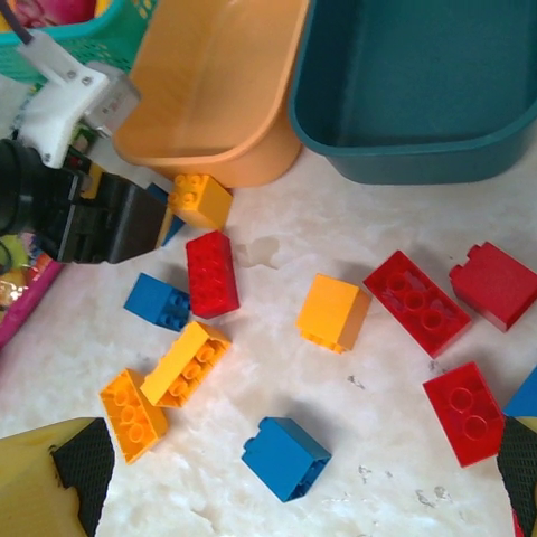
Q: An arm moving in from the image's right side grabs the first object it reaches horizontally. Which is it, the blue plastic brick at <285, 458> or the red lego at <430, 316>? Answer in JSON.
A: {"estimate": "the red lego"}
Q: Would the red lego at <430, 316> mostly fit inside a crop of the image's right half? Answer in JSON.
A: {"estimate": "yes"}
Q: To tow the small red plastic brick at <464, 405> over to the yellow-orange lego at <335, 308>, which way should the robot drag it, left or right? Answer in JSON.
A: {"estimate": "left"}
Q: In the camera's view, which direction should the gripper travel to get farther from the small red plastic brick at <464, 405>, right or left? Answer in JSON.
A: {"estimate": "left"}
